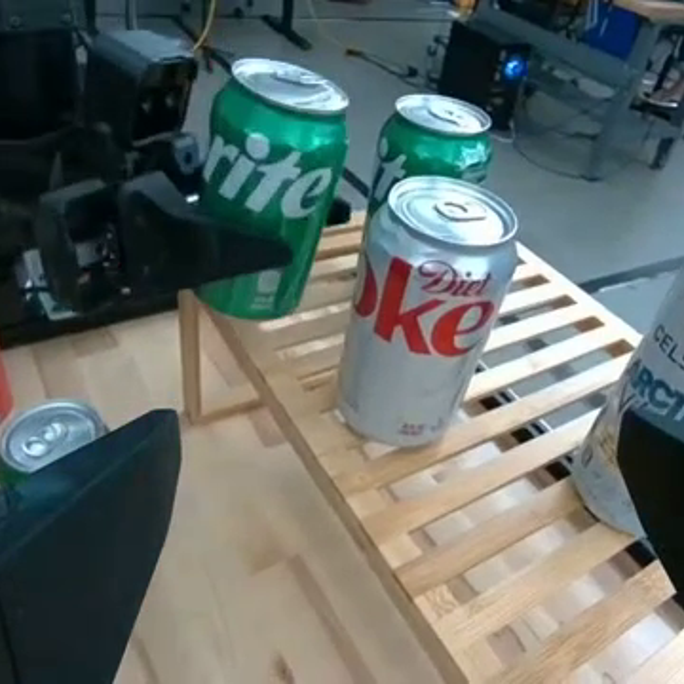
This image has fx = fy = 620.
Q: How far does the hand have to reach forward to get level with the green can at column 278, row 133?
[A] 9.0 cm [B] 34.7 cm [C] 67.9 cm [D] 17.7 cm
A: [D] 17.7 cm
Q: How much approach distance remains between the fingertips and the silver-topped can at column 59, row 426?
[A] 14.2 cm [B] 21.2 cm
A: [B] 21.2 cm
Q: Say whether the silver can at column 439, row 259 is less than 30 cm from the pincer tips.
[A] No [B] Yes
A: [B] Yes
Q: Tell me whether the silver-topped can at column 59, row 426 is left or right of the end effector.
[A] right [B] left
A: [B] left
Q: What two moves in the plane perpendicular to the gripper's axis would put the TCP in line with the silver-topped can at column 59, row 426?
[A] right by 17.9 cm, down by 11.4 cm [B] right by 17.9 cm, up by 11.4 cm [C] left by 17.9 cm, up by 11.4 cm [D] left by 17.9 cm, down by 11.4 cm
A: [D] left by 17.9 cm, down by 11.4 cm
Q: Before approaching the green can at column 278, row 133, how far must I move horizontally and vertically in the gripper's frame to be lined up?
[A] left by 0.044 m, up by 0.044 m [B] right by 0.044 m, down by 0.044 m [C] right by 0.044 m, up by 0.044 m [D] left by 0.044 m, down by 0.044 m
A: [A] left by 0.044 m, up by 0.044 m
